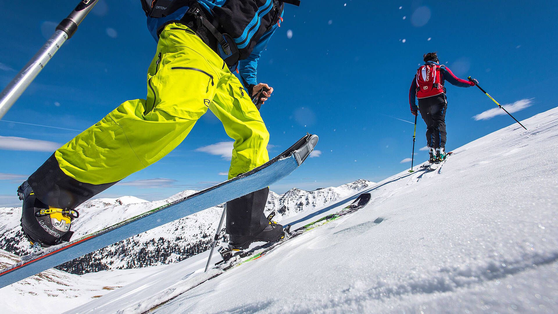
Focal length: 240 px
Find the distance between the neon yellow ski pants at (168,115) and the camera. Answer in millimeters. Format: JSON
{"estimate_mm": 967}
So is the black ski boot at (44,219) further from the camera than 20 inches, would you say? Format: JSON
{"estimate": true}
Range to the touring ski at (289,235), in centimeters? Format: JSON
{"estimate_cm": 157.7}
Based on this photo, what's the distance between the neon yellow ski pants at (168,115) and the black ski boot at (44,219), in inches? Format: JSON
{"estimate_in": 25.4}
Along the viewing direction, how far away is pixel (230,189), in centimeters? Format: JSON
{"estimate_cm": 110.0}
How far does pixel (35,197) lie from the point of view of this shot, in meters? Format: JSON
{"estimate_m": 0.943}
